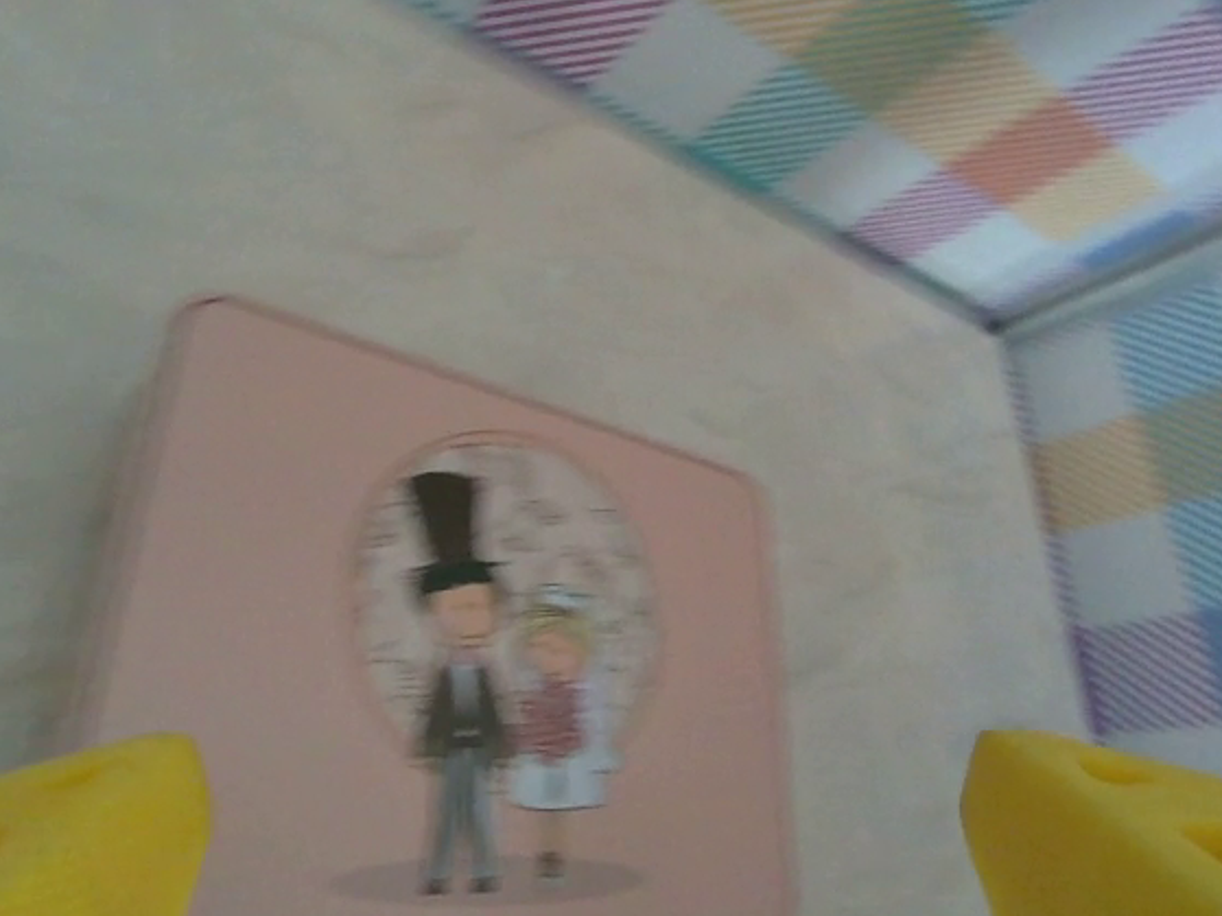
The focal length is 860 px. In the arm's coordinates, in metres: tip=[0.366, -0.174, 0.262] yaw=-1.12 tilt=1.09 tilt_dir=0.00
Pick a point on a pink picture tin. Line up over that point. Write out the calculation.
Pink picture tin: pixel (451, 624)
Where the gripper would land: (87, 849)
Error right in the image: about 0.069 m
Error up in the image: about 0.061 m
Image right, in the arm's axes = (cos(yaw), sin(yaw)) = (cos(-1.12), sin(-1.12)) = (0.436, -0.900)
Image up, in the arm's axes = (-sin(yaw), cos(yaw)) = (0.900, 0.436)
Move = error right * image right + error up * image up = 0.069 * (0.436, -0.900) + 0.061 * (0.900, 0.436) = (0.085, -0.036) m
Target = tip + move = (0.366, -0.174) + (0.085, -0.036) = (0.451, -0.210) m
Distance to move = sqrt(0.085^2 + (-0.036)^2) = 0.092 m
Already lined up (within 0.02 m)? 0.092 >= 0.02, so no
